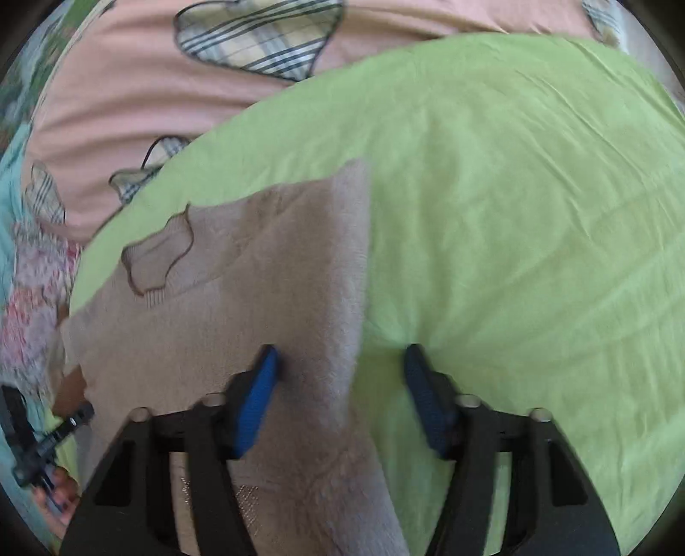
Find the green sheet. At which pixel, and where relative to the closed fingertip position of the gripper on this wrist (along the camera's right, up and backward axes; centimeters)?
[513, 213], offset (9.4, 7.4, 1.1)

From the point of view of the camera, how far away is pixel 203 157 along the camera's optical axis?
0.280 metres

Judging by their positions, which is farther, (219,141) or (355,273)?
(219,141)

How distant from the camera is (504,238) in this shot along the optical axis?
0.115 meters

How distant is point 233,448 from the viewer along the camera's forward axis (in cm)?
6.2

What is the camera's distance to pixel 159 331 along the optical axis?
0.190 m

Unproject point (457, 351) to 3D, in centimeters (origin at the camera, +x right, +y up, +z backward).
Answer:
(5.2, -3.1, -10.5)

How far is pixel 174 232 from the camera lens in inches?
9.19

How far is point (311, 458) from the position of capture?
0.343 ft

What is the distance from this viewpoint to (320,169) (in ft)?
0.654

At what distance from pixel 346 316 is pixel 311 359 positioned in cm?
2.6

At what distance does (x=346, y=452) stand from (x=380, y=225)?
12.6 cm

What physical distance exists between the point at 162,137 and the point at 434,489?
1.570ft

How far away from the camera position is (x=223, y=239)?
0.669 feet

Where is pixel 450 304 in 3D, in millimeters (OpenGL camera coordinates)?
(52, -10, -116)

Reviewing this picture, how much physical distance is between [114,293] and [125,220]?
168 millimetres

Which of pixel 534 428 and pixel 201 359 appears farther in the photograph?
pixel 201 359

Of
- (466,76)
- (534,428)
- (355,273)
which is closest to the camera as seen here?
(534,428)
